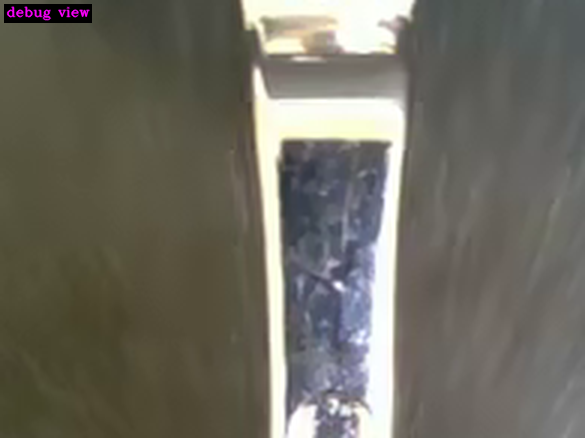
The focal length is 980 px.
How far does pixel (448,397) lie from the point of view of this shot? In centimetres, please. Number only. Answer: 21.5
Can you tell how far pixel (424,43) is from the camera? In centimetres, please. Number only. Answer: 23.8
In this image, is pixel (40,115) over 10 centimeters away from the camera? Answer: Yes.
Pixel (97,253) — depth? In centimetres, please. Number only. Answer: 23.0
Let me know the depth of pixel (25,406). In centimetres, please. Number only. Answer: 22.1
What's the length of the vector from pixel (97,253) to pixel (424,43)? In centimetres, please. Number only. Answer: 9.3
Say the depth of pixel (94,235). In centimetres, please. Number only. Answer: 23.1
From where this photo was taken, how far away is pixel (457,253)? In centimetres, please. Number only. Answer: 22.3
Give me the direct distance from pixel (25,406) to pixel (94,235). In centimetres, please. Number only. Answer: 4.3
